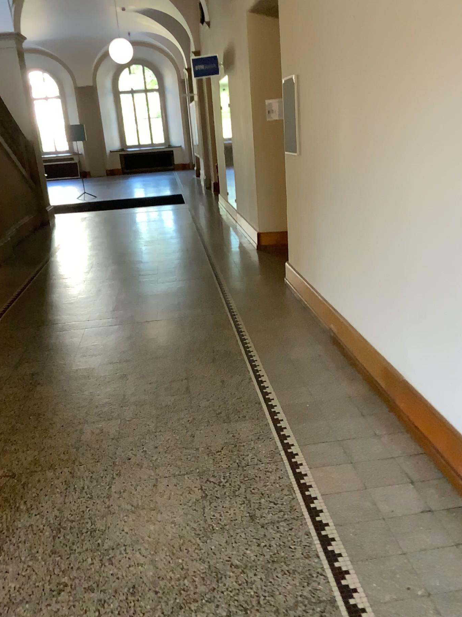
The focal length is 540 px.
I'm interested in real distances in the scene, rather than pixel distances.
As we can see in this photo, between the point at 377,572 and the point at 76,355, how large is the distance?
2.70 meters

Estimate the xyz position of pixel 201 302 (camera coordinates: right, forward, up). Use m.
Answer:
(-0.27, 4.97, 0.06)

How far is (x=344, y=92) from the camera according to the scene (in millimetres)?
3179

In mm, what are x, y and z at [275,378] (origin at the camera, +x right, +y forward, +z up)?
(279, 3409, -438)

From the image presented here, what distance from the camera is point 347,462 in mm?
2508

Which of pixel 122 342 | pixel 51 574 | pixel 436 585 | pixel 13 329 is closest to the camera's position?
pixel 436 585

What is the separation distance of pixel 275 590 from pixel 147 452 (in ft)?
3.50

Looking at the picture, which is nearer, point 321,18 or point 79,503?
point 79,503

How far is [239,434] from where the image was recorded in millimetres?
2822

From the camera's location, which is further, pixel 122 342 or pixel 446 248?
pixel 122 342

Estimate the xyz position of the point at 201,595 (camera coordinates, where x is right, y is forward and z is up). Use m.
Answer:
(-0.10, 1.86, -0.98)

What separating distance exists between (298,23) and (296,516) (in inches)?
135

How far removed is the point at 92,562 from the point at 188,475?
23.5 inches

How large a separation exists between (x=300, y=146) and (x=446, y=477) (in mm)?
2894

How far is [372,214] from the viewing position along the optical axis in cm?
301

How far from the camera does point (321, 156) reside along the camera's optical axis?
12.6 feet

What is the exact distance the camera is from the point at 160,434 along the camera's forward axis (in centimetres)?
287

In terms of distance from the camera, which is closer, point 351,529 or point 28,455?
point 351,529

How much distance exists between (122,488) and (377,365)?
1535 mm

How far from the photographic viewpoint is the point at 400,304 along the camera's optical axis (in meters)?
2.75

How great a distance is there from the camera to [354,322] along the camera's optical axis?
3519 mm

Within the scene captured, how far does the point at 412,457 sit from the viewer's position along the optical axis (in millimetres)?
2514

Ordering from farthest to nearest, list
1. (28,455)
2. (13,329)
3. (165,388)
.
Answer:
(13,329) → (165,388) → (28,455)
